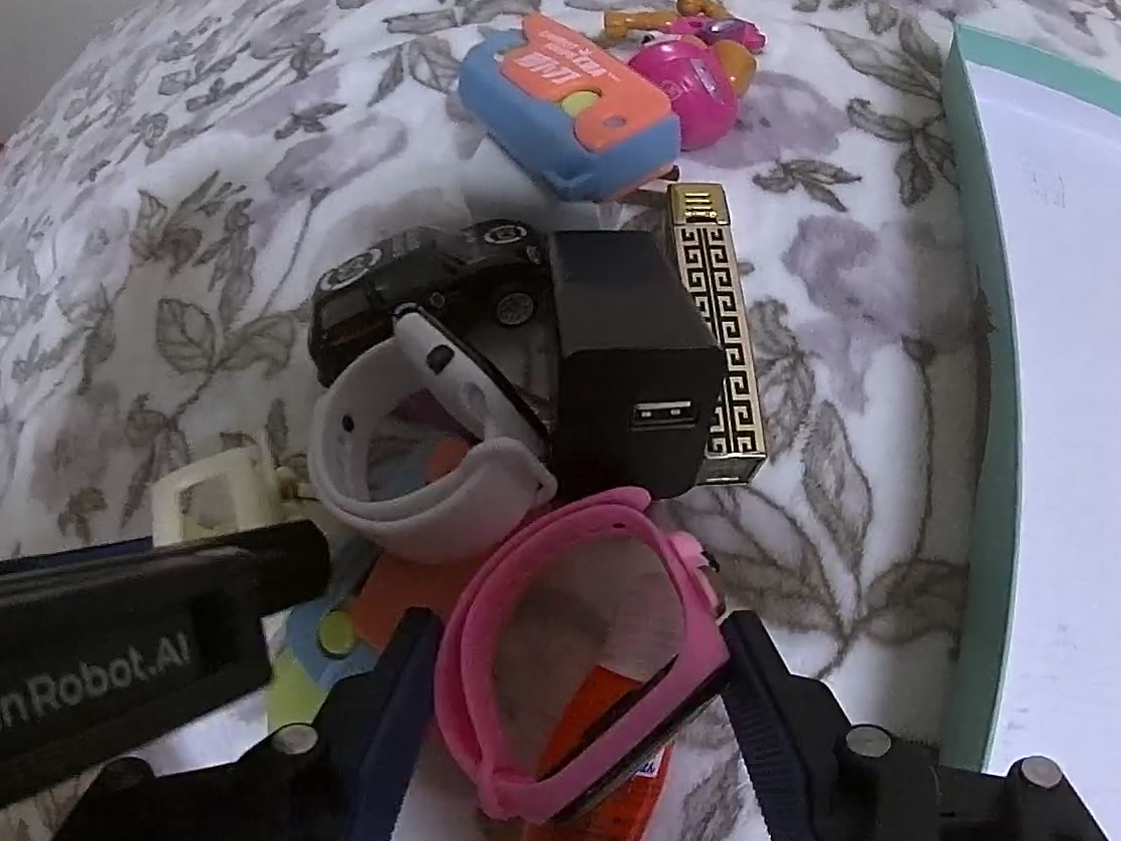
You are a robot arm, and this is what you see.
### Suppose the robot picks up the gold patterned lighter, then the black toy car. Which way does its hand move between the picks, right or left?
left

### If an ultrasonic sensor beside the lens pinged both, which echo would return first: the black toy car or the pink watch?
the pink watch

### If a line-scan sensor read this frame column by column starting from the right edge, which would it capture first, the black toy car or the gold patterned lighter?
the gold patterned lighter

